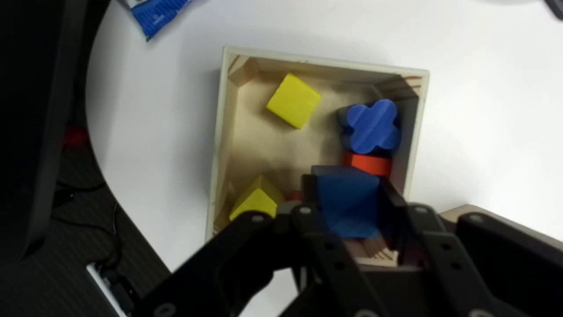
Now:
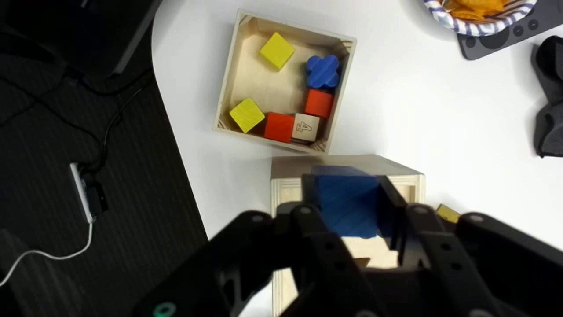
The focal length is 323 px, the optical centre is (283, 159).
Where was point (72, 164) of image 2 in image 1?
[89, 266]
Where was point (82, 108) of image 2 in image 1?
[81, 204]
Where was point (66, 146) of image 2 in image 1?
[77, 248]
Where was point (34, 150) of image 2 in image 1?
[46, 263]
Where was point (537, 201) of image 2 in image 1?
out of view
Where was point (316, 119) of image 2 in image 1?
hidden
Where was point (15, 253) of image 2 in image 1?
out of view
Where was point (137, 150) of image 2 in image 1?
hidden
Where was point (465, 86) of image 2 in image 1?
out of view
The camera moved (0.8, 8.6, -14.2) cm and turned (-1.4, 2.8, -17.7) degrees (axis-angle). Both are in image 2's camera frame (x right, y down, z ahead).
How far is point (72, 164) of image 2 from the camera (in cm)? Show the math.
Match in image 1: (89, 266)
Lens distortion: small
With the camera's turn undone = (89, 266) rotated by (1.4, -2.8, 17.7) degrees = (45, 193)
Parallax in y = 193 − 164 = 29 px
Pixels from centre = 193 − 159 = 34 px
Depth = (focal length × move down − pixels from centre × move ahead) / parallax = (323 × 8.6 − 34 × (-14.2)) / 29 = (2777.8 − (-482.8)) / 29 = 3260.6 / 29 = 112.4 cm
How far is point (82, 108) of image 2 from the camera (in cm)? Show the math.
Match in image 1: (81, 204)
Lens distortion: small
With the camera's turn undone = (81, 204) rotated by (1.4, -2.8, 17.7) degrees = (56, 129)
Parallax in x = 56 − 82 = -26 px
Pixels from centre = 56 − 283 = -227 px
Depth = (focal length × move right − pixels from centre × move ahead) / parallax = (323 × 0.8 − (-227) × (-14.2)) / (-26) = (258.4 − 3223.4) / (-26) = -2965 / (-26) = 114.0 cm
